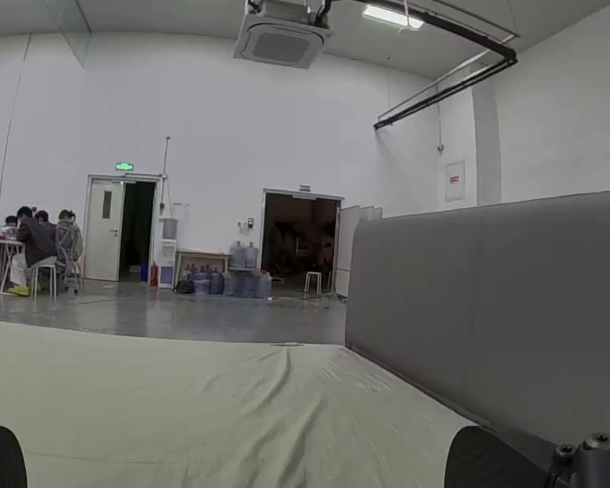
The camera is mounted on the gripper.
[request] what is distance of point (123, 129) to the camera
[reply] 6509 mm or so.
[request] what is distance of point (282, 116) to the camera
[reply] 7481 mm or so.
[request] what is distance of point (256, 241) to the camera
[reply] 7232 mm or so.
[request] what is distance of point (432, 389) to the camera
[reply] 937 mm or so.
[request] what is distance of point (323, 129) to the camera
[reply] 7746 mm or so.
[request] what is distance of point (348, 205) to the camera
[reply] 7863 mm or so.
